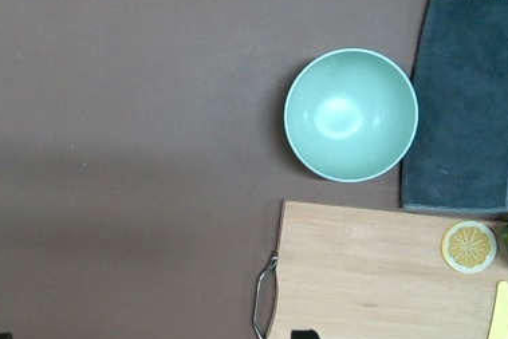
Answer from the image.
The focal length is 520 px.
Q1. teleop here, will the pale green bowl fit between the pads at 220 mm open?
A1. Yes.

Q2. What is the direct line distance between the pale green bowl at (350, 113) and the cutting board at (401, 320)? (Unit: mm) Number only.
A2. 239

